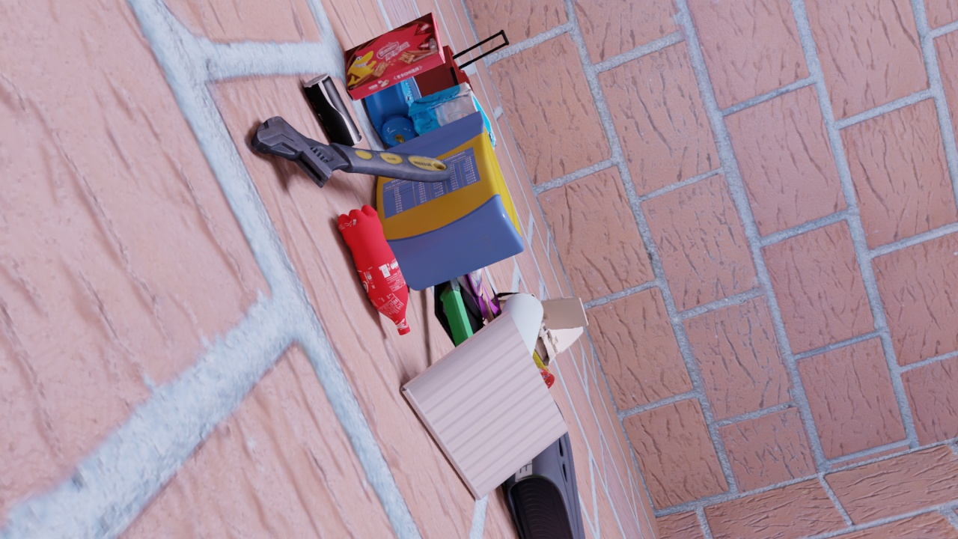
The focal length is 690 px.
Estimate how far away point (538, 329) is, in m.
1.206
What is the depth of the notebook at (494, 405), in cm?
79.2
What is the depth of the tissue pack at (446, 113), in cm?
96.8
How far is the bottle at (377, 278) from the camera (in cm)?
71.9
